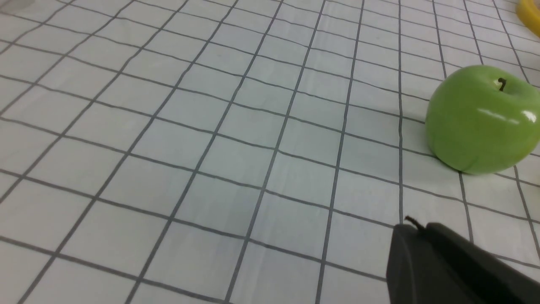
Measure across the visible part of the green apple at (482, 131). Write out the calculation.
True size ≈ 7.9 cm
Endpoints: (482, 65), (482, 173)
Apparent size = 173 − 65 = 108 px
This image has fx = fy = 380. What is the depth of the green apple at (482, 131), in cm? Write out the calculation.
Depth = focal length × true size / apparent size = 380 × 7.9 / 108 = 27.8 cm
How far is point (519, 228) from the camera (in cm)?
26.9
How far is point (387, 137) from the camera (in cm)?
31.2
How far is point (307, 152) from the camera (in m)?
0.284
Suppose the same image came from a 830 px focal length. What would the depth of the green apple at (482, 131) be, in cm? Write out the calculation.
Depth = focal length × true size / apparent size = 830 × 7.9 / 108 = 60.7 cm
